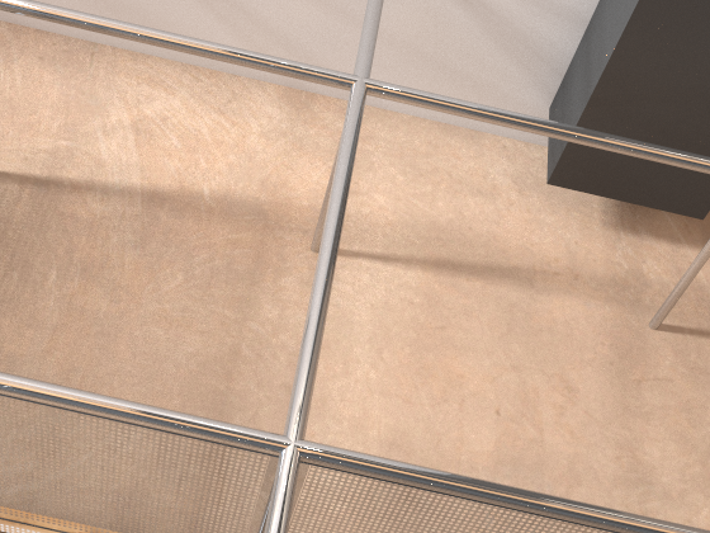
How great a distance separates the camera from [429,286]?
5.96 feet

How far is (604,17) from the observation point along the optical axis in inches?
69.2

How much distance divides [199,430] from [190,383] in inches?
18.5

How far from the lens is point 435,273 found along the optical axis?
184 cm

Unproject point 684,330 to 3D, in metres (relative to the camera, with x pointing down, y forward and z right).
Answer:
(0.10, 1.87, 0.54)

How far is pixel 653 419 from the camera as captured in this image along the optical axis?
174 cm

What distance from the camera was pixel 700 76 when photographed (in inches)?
66.0

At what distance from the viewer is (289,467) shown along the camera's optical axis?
1147mm

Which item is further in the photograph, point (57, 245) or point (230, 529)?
point (57, 245)

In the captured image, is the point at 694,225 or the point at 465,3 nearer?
the point at 465,3

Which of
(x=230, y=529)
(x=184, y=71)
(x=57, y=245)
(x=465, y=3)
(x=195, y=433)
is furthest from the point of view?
(x=184, y=71)

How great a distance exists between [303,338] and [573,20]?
866mm

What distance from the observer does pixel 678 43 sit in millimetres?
1635

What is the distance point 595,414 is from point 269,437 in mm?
726

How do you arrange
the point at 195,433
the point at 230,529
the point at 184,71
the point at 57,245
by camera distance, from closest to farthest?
the point at 195,433
the point at 230,529
the point at 57,245
the point at 184,71

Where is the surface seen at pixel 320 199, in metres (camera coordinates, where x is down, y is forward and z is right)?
(-0.11, 1.88, -0.06)

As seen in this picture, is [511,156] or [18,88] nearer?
[18,88]

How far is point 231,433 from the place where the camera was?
45.6 inches

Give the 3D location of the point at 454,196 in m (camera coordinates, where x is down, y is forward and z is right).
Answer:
(-0.12, 1.95, 0.17)

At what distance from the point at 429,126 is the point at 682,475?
0.75 metres

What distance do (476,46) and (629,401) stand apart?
2.09 feet

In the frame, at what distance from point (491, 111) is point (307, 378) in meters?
0.52

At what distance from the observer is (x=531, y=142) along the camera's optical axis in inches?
81.4
